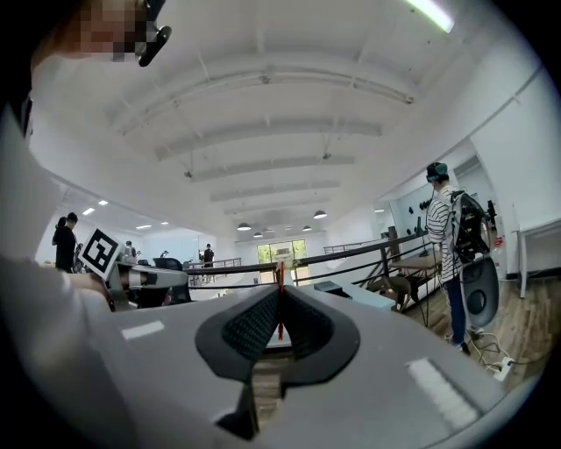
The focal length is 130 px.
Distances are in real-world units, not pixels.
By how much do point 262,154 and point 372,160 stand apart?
3.293 m

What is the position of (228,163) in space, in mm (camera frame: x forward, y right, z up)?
(3616, -1634, 1713)

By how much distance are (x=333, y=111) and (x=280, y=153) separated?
5.818 feet

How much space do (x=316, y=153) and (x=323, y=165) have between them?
605 mm

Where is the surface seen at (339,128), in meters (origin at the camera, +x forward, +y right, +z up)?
(2.591, 1.325, 2.161)

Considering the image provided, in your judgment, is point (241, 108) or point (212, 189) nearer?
point (241, 108)

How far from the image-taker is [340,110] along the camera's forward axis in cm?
217.5

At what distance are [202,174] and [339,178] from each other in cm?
521.5

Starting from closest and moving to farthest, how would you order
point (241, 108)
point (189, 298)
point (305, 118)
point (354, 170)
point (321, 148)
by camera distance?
point (189, 298) → point (241, 108) → point (305, 118) → point (321, 148) → point (354, 170)

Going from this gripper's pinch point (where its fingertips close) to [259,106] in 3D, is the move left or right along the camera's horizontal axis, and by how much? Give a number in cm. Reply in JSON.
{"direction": "left", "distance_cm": 43.1}

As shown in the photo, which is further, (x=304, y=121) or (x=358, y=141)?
(x=358, y=141)

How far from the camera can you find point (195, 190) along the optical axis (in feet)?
14.808

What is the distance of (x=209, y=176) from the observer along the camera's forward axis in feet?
12.570

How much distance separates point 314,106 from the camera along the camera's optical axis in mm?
2122

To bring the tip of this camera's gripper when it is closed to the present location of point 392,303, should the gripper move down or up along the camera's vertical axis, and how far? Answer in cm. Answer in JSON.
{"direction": "down", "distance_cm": 41.6}

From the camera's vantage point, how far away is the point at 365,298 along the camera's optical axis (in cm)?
69.3

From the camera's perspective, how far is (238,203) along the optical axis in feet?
19.110

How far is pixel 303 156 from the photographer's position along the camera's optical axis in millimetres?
3810

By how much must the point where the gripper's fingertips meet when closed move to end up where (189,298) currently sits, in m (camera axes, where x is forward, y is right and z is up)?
(0.981, -0.959, -0.754)

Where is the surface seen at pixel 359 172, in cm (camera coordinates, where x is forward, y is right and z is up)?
(409.6, 268.2, 169.3)

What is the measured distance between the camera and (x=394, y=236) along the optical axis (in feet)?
9.534

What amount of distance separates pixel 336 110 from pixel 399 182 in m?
2.243

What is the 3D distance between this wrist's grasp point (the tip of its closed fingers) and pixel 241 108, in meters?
2.995

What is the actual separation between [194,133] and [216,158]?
1.019m

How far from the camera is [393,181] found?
2.739 meters

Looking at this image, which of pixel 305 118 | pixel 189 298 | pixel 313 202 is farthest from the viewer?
pixel 313 202

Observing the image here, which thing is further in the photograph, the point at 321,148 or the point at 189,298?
the point at 321,148
